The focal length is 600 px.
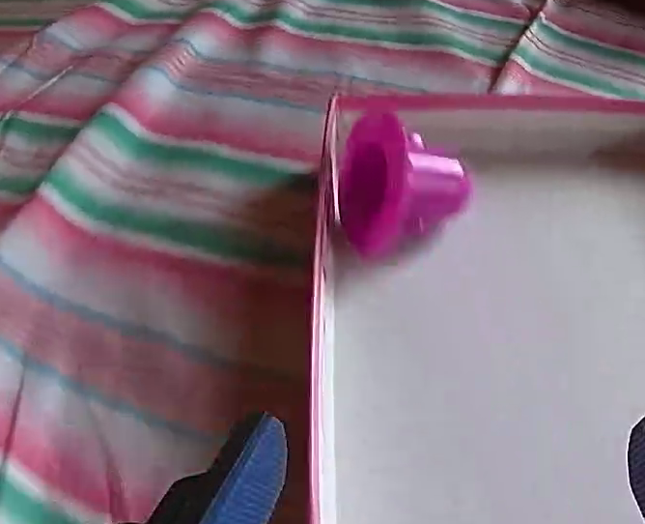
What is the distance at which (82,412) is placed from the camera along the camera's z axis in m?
0.213

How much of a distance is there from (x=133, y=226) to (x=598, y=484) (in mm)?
224

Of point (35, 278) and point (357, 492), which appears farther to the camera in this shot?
point (35, 278)

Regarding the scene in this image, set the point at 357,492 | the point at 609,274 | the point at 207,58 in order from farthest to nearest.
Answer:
the point at 207,58
the point at 609,274
the point at 357,492

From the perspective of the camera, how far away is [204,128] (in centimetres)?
31.5

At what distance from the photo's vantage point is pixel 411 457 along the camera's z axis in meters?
0.190

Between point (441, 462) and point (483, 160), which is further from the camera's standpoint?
point (483, 160)

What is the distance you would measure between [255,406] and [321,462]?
0.141ft

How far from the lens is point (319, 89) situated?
0.329m

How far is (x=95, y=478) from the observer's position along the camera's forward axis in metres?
0.196

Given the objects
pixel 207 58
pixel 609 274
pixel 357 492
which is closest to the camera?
pixel 357 492

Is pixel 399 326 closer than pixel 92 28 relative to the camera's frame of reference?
Yes

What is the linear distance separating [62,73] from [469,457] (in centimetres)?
35.1

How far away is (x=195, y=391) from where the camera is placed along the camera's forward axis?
218 millimetres

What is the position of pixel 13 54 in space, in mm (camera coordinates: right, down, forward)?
(-241, -150, 391)

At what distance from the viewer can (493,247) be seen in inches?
9.50

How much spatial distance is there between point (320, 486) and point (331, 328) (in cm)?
6.5

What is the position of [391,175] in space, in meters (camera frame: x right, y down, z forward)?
(0.025, -0.032, 0.221)

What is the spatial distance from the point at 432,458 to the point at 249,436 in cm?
10.2

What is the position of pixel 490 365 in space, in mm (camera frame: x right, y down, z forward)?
(60, 38, 208)

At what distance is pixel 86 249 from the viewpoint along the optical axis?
0.866ft

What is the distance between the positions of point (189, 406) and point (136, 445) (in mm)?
25

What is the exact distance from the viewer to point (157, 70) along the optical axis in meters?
0.341
